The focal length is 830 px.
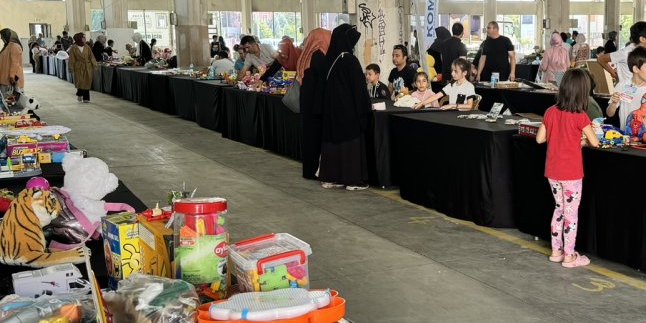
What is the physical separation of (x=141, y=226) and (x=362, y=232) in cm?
340

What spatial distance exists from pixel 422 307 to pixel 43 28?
42.0 metres

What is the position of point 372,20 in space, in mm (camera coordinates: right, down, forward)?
(629, -1775, 10452)

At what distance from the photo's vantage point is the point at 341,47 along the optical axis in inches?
287

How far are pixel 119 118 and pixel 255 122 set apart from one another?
4.78m

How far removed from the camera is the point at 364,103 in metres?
7.49

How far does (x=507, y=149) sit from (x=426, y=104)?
190 centimetres

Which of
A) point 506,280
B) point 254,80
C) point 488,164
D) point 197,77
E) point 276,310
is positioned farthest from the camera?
point 197,77

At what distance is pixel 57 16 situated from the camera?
4459cm

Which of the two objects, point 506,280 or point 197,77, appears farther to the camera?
point 197,77

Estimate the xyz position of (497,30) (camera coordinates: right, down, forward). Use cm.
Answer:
(253, -191, 1184)

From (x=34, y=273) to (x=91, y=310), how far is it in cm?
40

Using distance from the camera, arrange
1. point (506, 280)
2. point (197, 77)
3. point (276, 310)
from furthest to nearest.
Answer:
point (197, 77), point (506, 280), point (276, 310)

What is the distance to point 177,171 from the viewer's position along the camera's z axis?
9.06 metres

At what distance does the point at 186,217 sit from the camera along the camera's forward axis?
2634 mm

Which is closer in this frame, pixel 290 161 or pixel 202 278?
pixel 202 278

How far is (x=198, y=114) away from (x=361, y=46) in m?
3.86

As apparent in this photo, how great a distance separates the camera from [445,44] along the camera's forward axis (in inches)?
456

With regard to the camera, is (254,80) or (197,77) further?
(197,77)

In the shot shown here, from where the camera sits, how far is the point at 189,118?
47.0 ft

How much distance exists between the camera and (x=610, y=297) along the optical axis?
14.1ft

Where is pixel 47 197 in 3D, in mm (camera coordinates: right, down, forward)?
(-956, 126, 3104)

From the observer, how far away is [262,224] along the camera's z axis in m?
6.38
